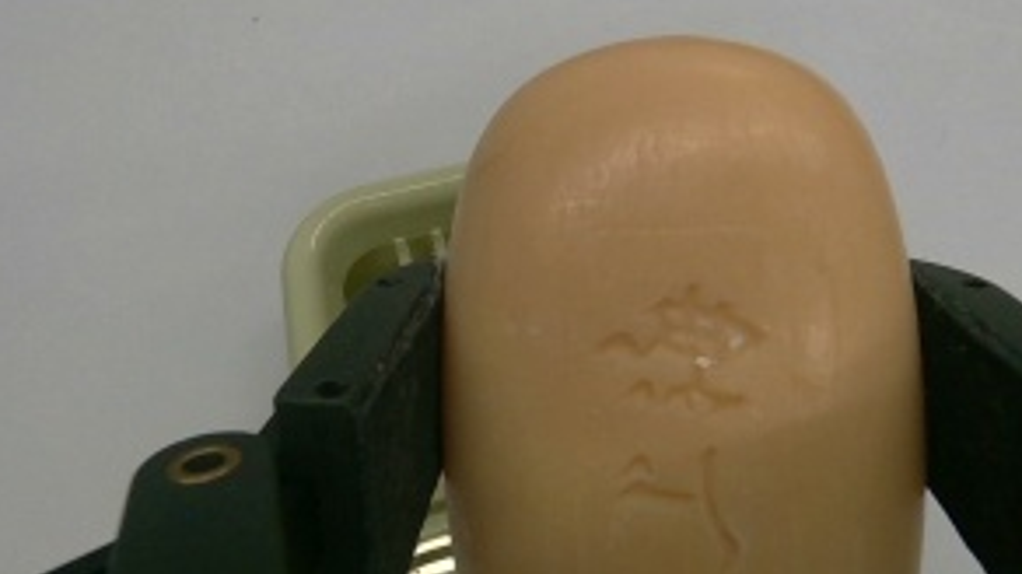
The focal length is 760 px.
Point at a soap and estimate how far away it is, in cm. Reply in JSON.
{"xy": [680, 365], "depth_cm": 7.5}
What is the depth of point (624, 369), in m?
0.076
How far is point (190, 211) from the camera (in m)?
0.205
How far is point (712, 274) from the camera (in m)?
0.077
